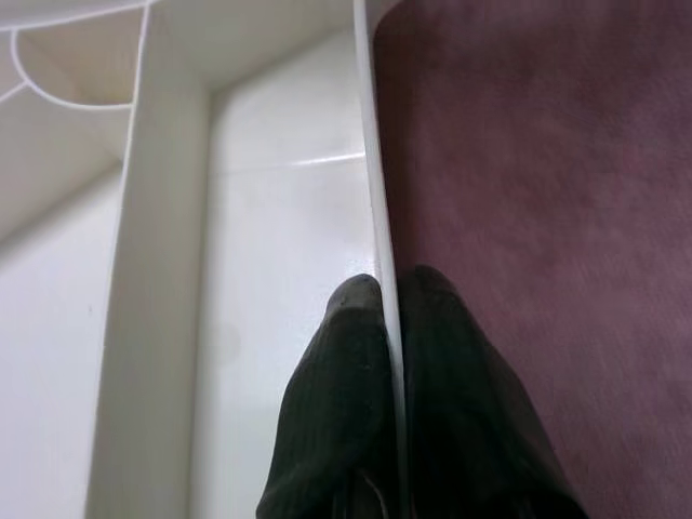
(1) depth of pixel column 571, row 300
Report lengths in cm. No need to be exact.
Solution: 12 cm
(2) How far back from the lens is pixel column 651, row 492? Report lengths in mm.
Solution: 102 mm
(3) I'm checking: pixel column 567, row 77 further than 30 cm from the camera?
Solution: No
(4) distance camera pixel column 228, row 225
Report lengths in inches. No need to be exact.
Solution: 6 in
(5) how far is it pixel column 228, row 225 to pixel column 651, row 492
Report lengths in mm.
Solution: 145 mm
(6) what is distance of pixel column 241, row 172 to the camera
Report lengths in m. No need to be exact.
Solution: 0.17 m
